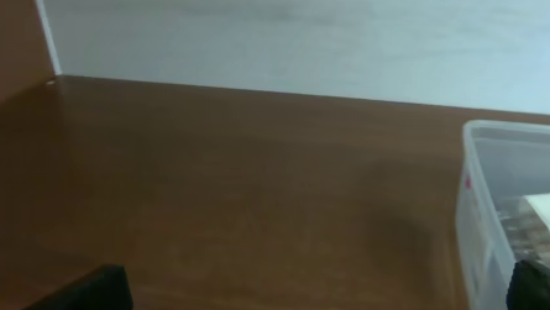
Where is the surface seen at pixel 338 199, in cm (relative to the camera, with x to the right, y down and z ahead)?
(6.4, 4.5, 40.1)

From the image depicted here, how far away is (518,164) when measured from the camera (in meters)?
0.327

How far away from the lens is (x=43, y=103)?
0.641 m

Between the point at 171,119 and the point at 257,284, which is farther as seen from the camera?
the point at 171,119

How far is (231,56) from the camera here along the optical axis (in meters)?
0.645

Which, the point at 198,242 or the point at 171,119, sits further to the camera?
the point at 171,119

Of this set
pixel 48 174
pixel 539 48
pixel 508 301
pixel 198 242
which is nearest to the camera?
pixel 508 301

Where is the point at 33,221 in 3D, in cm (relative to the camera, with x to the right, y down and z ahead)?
(-21.9, 6.1, 39.7)

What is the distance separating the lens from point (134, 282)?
32.7 cm

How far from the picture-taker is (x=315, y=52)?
0.605 meters

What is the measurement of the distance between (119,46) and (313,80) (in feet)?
1.077

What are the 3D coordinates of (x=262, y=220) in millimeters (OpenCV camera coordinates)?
(-10, 61, 381)

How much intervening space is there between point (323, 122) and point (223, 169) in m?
0.166

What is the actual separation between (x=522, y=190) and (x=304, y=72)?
0.374 metres

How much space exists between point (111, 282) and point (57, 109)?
59.9 centimetres

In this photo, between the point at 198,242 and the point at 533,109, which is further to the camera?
the point at 533,109

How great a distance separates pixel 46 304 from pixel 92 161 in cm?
44.3

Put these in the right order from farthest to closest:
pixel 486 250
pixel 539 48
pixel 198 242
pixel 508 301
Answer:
pixel 539 48, pixel 198 242, pixel 486 250, pixel 508 301

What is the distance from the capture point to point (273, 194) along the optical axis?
41.5cm

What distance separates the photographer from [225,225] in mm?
378

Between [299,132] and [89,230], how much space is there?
26.5cm

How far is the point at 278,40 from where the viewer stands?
0.610 m

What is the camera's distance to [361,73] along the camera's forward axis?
60.1cm
